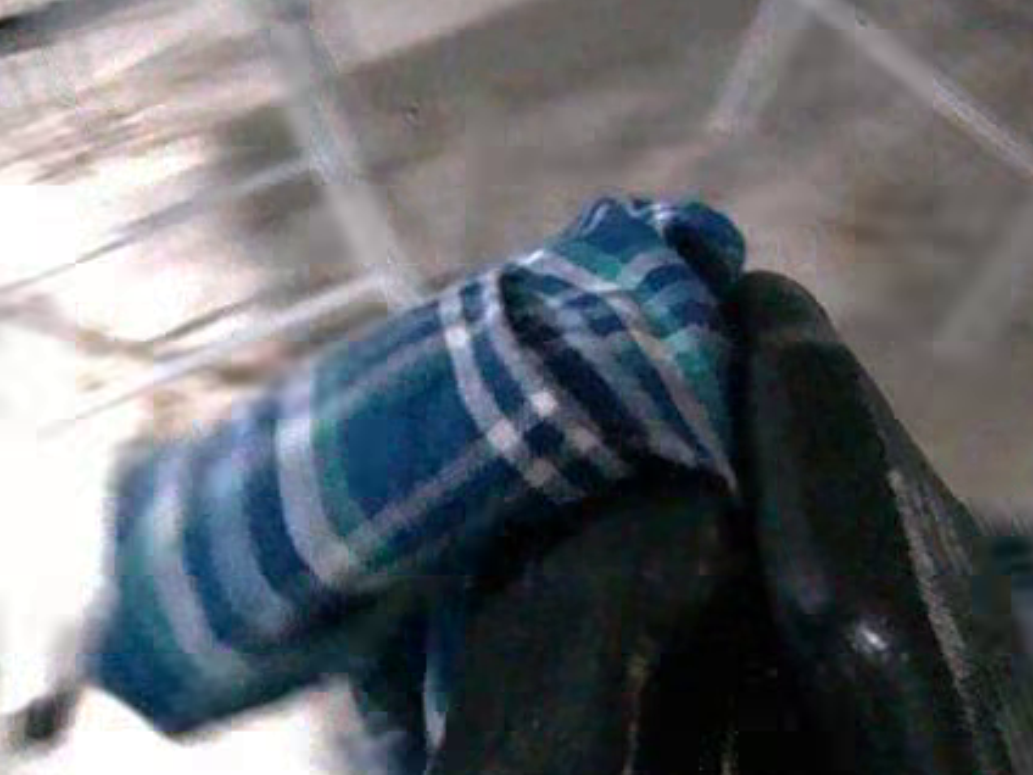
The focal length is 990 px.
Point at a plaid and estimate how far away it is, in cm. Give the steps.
Position in the image: (276, 534)
Opposite edges: (357, 340), (471, 571)
Size in the image = √((471 − 357)² + (571 − 340)²) = 258 px
True size ≈ 1.8 cm
Depth = focal length × true size ÷ size in the image = 990 × 1.8 ÷ 258 = 6.9 cm
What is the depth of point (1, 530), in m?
0.94
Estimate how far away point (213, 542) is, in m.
0.07
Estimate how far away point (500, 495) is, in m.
0.06
